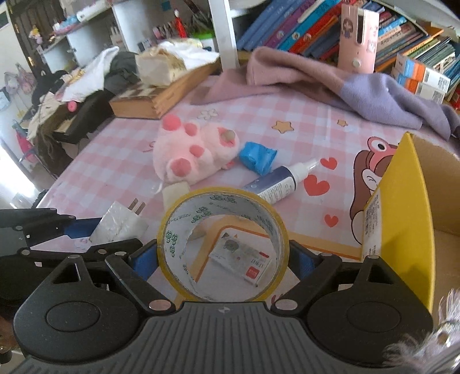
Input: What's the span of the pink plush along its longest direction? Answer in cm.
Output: 9.8 centimetres
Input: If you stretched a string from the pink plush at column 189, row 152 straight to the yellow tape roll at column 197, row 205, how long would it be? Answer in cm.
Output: 10.3 centimetres
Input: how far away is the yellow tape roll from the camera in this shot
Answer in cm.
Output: 14.9 centimetres
